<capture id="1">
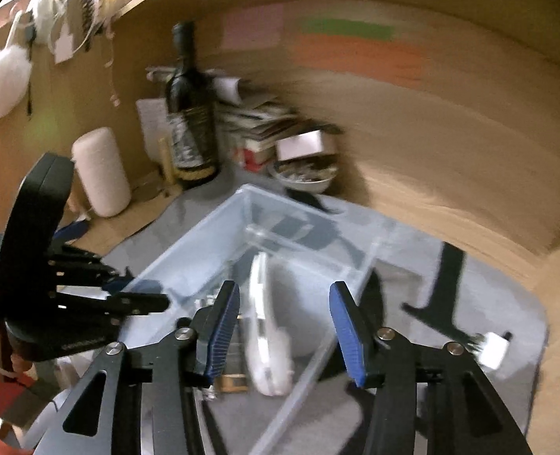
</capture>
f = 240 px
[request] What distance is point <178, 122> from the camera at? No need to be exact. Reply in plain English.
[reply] About 12 inches from the camera.
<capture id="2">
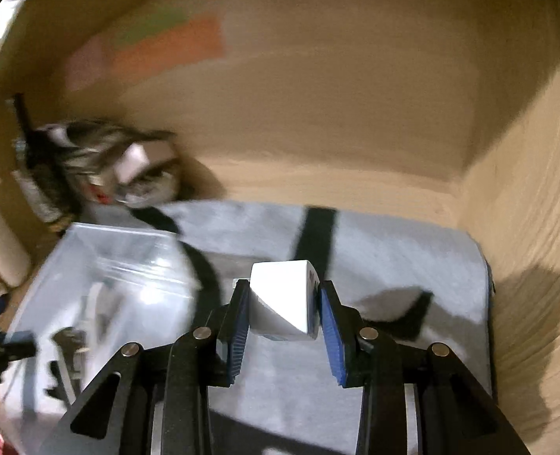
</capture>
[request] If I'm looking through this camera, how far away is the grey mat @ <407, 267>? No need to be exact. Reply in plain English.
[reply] The camera is 9 inches from the grey mat @ <407, 267>.
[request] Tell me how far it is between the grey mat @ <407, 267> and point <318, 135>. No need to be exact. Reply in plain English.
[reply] ~8 inches
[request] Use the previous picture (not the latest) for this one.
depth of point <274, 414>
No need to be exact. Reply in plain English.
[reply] Close to 6 inches.
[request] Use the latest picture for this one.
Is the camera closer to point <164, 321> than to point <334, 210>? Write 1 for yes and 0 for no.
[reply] 1
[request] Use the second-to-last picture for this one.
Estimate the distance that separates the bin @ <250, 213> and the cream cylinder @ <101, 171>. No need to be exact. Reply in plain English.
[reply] Around 11 inches, point to point.
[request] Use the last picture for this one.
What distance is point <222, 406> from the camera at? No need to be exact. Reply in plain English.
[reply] It's roughly 6 inches from the lens.
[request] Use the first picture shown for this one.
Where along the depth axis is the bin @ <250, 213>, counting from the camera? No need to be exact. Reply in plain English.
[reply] Somewhere near 12 inches.
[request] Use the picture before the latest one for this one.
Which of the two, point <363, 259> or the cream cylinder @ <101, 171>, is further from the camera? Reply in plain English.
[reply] My answer is the cream cylinder @ <101, 171>.
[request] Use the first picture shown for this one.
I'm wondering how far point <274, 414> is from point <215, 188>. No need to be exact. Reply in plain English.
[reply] 13 inches
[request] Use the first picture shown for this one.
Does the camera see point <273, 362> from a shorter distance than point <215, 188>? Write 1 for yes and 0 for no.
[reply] 1
